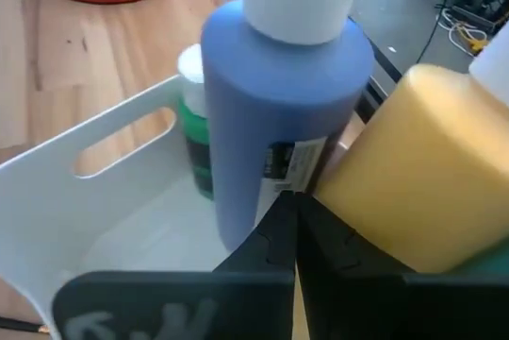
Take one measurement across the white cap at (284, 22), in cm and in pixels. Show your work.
Actual span ≈ 2.5 cm
Opposite edges: (249, 22), (344, 22)
Span in pixels = 344 − 249 = 95 px
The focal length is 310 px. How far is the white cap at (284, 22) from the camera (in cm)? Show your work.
Distance = focal length × actual span ÷ span in pixels = 310 × 2.5 ÷ 95 = 8.2 cm
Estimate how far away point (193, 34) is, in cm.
30.1
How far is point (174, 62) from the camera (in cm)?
27.7
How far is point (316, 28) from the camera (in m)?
0.076
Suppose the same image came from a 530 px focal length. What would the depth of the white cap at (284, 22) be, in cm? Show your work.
Distance = focal length × actual span ÷ span in pixels = 530 × 2.5 ÷ 95 = 13.9 cm
